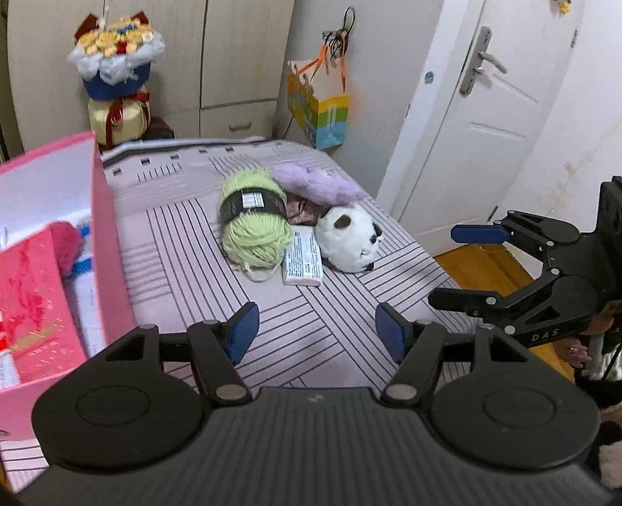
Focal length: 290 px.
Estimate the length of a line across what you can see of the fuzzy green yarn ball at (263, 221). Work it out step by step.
Physical span ≈ 7.3 cm
Edge pixels: (219, 229), (287, 217)
Apparent span = √((287 − 219)² + (229 − 217)²) = 69 px
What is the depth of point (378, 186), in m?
0.831
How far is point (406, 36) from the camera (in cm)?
57.4
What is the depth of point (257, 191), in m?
0.306
